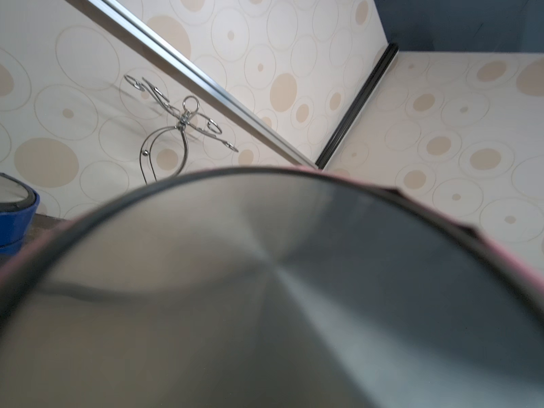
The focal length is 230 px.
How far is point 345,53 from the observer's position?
78.7 cm

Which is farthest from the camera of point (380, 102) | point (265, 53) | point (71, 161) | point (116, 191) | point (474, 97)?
point (380, 102)

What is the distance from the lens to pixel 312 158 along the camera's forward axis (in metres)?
0.927

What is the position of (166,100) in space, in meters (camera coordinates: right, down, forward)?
(-0.261, -0.237, 0.537)

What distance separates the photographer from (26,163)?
426mm

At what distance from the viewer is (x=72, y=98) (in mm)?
429

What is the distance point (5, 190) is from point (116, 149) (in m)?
0.418

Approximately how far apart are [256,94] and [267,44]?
0.119 m

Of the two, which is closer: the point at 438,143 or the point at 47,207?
the point at 47,207

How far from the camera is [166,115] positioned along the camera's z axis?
0.549 metres

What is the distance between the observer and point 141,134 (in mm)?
536

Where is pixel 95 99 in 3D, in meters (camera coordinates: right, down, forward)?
(-0.376, -0.208, 0.452)

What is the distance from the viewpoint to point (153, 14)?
44.7cm

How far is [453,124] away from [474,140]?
7.1 cm

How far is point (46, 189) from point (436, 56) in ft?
3.772

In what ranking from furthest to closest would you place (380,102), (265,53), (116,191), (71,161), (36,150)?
(380,102)
(265,53)
(116,191)
(71,161)
(36,150)

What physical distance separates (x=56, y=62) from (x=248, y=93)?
1.383ft

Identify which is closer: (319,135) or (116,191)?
(116,191)

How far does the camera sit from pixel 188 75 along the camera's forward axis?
50.6 cm

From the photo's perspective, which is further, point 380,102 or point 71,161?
point 380,102

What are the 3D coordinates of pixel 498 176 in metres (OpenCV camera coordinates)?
(0.554, -0.063, 0.614)

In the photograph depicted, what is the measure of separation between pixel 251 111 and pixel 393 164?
19.24 inches

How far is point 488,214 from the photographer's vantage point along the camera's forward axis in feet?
1.995
